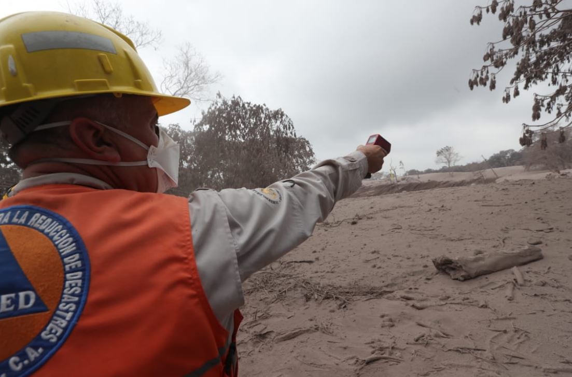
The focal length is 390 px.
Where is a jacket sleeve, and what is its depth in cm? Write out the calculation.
Location: (263, 223)
Endpoints: (199, 268), (362, 155)
Size in pixels = √((362 - 199)² + (268 - 155)²) = 198 px
True size ≈ 38.5 cm
Depth = focal length · true size / size in pixels = 390 · 38.5 / 198 = 75.8 cm
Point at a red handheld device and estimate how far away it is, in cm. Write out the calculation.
Location: (380, 143)
Endpoints: (371, 177), (381, 136)
Size in pixels = √((381 - 371)² + (177 - 136)²) = 42 px
True size ≈ 13.7 cm
Depth = focal length · true size / size in pixels = 390 · 13.7 / 42 = 127.2 cm
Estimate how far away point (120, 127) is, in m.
0.857
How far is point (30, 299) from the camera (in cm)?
58.6
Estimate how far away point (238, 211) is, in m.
0.756
